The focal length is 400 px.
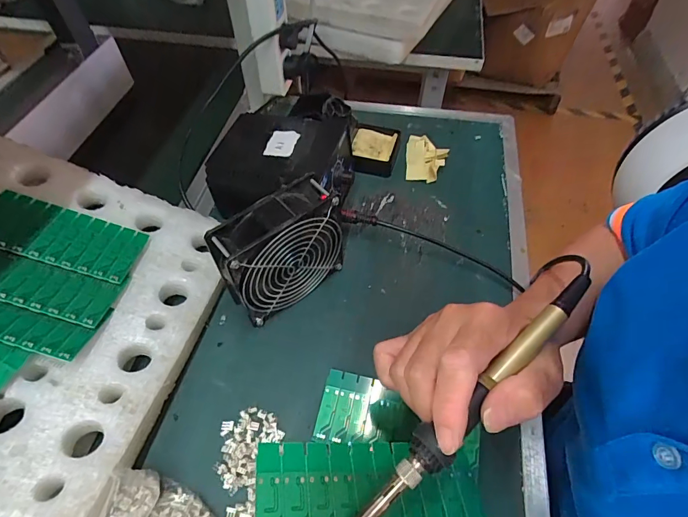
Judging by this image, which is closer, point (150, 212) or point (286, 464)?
point (286, 464)

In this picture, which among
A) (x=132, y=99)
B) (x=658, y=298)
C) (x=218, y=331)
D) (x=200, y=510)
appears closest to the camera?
(x=658, y=298)

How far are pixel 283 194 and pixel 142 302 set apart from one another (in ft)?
0.547

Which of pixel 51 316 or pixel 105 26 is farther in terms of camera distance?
pixel 105 26

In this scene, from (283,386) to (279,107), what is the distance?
1.465ft

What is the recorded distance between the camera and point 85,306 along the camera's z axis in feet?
1.141

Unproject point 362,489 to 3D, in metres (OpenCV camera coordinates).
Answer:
(0.010, 0.129, 0.225)

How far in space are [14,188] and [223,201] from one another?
0.655 feet

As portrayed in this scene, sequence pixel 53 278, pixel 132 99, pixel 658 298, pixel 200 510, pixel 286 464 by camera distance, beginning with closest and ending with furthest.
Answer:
pixel 286 464, pixel 658 298, pixel 200 510, pixel 53 278, pixel 132 99

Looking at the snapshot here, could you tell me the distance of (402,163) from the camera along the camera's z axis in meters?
0.546

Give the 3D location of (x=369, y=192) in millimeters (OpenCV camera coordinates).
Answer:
(33, -86, 528)

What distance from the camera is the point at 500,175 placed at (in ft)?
1.785

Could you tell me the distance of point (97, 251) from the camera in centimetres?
38.0

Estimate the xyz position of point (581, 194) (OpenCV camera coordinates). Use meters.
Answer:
(1.008, -0.273, 1.711)

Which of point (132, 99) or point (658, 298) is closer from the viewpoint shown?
point (658, 298)

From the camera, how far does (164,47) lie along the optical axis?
784 millimetres

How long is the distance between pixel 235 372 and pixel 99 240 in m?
0.184

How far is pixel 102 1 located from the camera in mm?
825

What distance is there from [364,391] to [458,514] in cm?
14.0

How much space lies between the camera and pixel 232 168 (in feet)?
1.413

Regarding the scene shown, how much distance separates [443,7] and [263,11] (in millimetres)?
523

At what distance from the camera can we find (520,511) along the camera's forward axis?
319 mm

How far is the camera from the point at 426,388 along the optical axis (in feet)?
0.735
